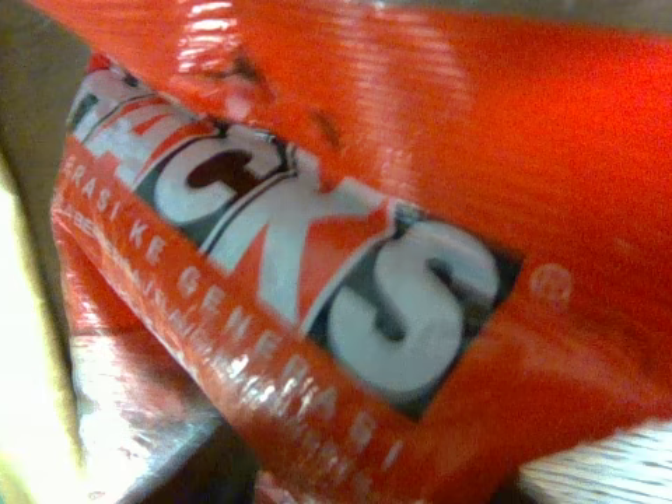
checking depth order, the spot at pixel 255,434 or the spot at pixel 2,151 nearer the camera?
the spot at pixel 255,434
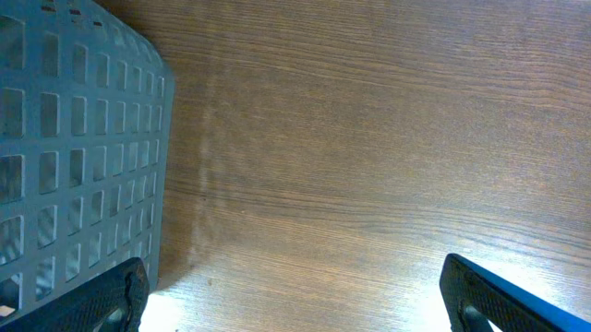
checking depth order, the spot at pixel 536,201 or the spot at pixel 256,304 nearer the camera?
the spot at pixel 536,201
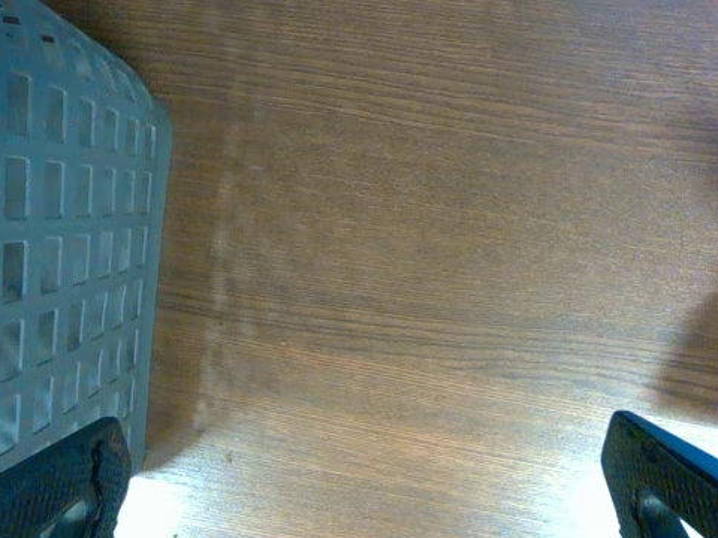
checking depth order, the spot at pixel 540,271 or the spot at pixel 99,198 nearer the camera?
the spot at pixel 99,198
